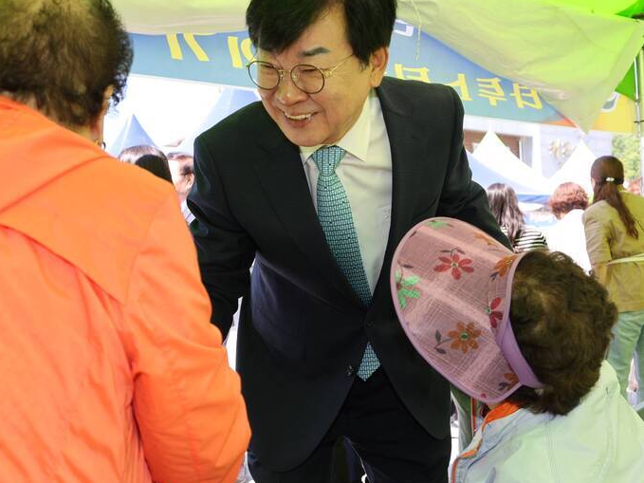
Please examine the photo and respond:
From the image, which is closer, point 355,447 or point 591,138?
point 355,447

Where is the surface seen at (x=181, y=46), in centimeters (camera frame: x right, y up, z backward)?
(-47, 66, -239)

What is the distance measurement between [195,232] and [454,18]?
6.36ft

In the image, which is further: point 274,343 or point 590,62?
point 590,62

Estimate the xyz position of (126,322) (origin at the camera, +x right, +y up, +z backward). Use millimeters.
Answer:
(-165, -68, -594)

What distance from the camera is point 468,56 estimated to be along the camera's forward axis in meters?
3.00

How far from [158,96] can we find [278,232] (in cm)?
151

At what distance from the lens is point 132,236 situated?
0.60 meters

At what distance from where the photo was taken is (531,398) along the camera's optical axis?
3.59 feet

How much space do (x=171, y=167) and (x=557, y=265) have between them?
1779mm

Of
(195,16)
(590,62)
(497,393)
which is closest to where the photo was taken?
(497,393)

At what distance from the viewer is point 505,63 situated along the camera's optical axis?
3.07 meters

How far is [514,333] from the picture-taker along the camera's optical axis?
1.08 meters

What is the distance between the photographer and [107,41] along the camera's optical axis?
2.26 feet

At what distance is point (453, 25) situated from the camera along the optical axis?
2.84m

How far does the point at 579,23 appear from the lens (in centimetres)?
319

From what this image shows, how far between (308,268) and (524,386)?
378 millimetres

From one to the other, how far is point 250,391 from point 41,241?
2.58ft

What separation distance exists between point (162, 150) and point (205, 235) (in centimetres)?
146

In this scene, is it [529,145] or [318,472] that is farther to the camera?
[529,145]

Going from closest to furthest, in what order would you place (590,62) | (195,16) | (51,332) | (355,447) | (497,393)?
(51,332) < (497,393) < (355,447) < (195,16) < (590,62)

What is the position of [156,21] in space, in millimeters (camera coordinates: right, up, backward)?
(-507, 673, -2157)

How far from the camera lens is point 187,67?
2405 millimetres
